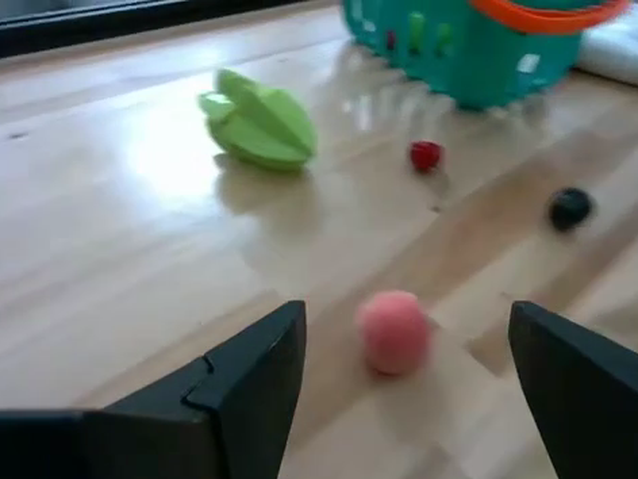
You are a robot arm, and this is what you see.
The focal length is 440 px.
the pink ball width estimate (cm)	2.8
